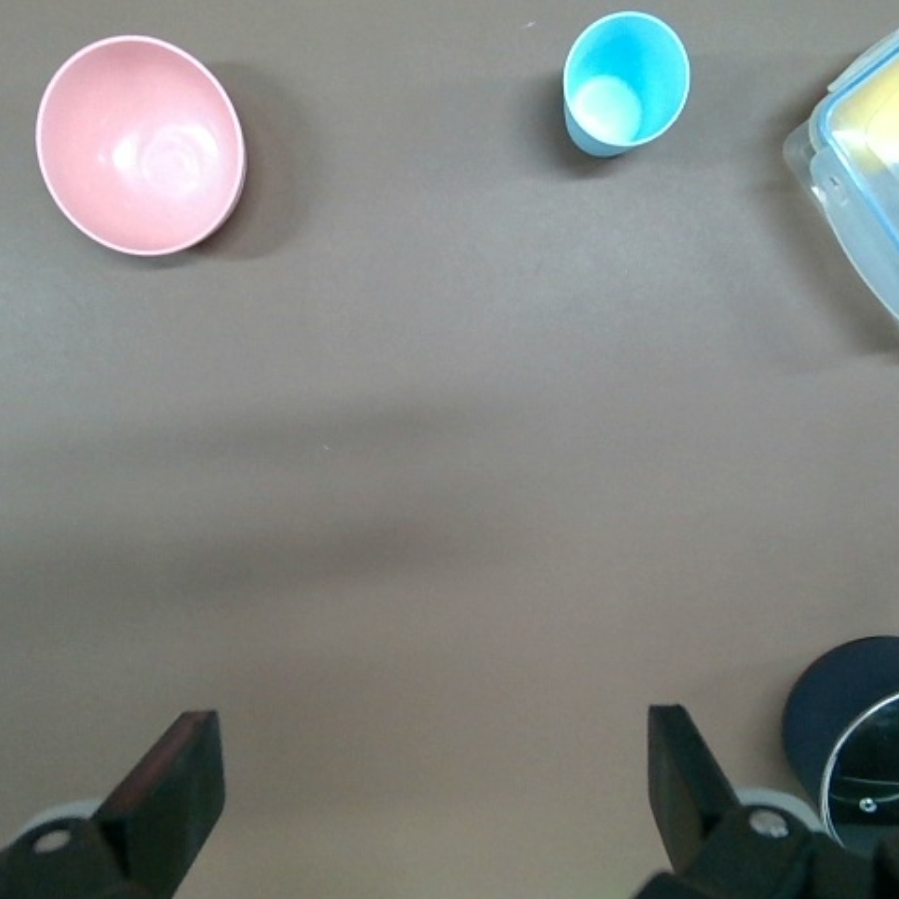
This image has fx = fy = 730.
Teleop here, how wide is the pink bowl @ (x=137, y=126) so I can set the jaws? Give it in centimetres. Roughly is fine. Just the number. 13
